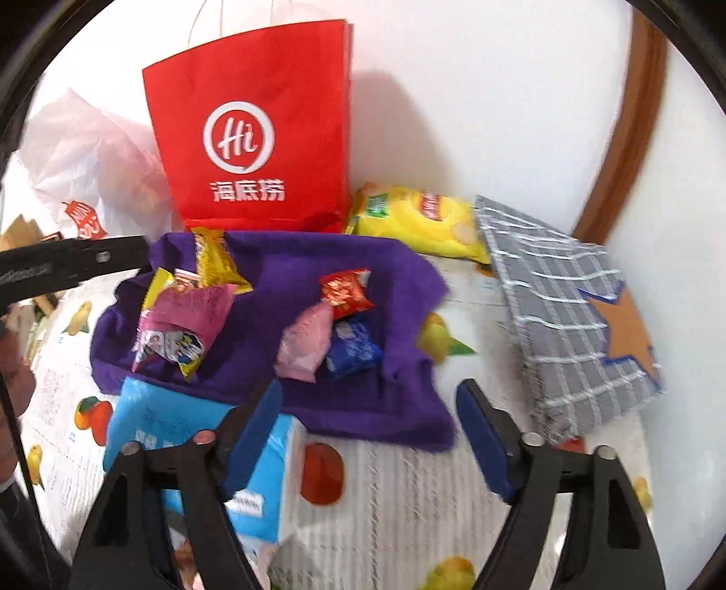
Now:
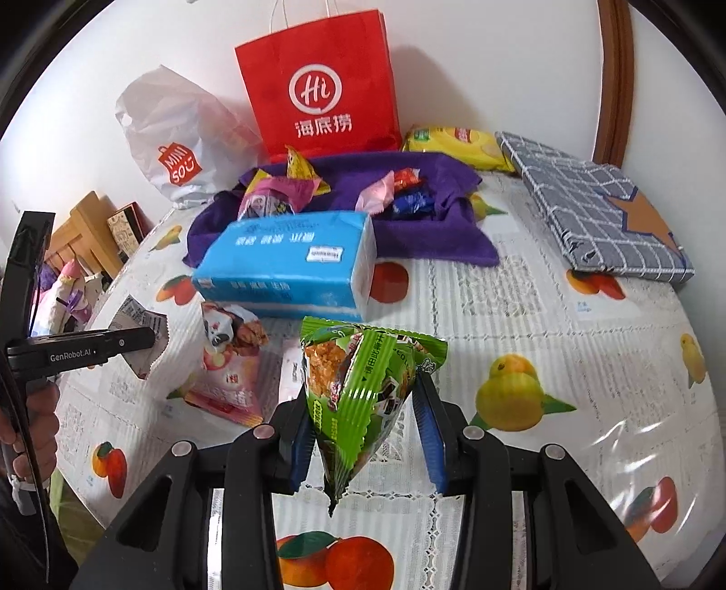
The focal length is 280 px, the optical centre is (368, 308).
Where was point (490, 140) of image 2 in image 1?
[465, 216]
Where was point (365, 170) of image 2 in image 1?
[300, 255]
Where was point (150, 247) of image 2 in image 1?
[62, 327]
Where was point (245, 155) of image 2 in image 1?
[155, 216]
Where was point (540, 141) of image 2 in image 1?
[523, 210]
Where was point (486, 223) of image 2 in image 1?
[447, 369]
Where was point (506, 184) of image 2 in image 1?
[477, 288]
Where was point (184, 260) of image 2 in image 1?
[93, 374]
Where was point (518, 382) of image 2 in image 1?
[454, 582]
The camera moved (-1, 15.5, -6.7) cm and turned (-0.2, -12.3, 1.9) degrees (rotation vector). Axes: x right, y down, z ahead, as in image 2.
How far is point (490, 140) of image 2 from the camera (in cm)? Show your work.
Match in image 1: (465, 216)
Lens distortion: too large to triangulate
Depth by eye ≈ 38.7 cm
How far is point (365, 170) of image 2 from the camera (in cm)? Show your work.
Match in image 1: (300, 255)
Lens distortion: too large to triangulate
Depth by eye ≈ 39.9 cm
